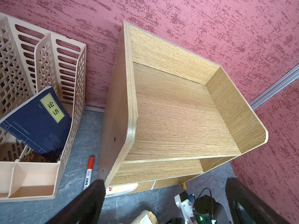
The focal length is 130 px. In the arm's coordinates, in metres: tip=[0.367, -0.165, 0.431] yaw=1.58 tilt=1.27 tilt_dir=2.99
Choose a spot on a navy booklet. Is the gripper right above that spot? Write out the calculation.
Navy booklet: at (38, 119)
Spot straight below the gripper: (129, 208)
Error right in the image ≈ -0.231 m
Error up in the image ≈ 0.194 m
Image right, in the arm's axes = (cos(yaw), sin(yaw)) = (cos(1.58), sin(1.58)) = (-0.009, 1.000)
Image up, in the arm's axes = (-sin(yaw), cos(yaw)) = (-1.000, -0.009)
Move = error right × image right + error up × image up = -0.231 × (-0.009, 1.000) + 0.194 × (-1.000, -0.009) = (-0.192, -0.233) m
New position = tip + move = (0.367, -0.165) + (-0.192, -0.233) = (0.175, -0.398) m
Length of the move = √((-0.192)² + (-0.233)²) = 0.302 m
Lined up (within 0.02 m)? 0.302 ≥ 0.02, so no
